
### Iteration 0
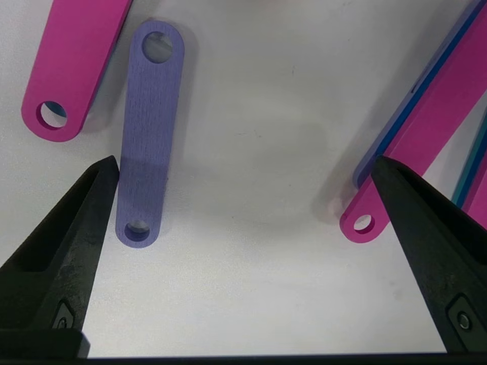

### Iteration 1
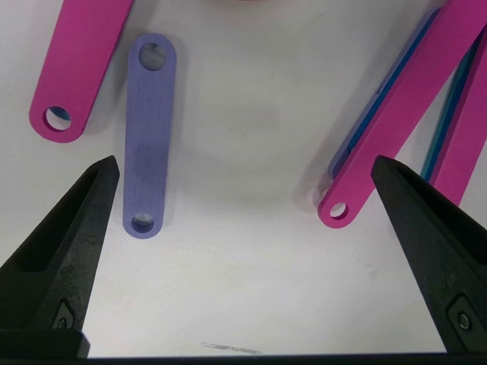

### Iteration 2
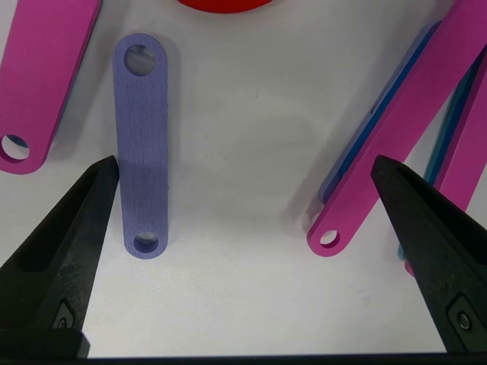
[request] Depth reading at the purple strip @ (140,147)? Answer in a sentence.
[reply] The distance from the camera to the purple strip @ (140,147) is 0.119 m.
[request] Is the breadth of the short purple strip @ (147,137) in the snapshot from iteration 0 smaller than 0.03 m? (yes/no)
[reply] yes
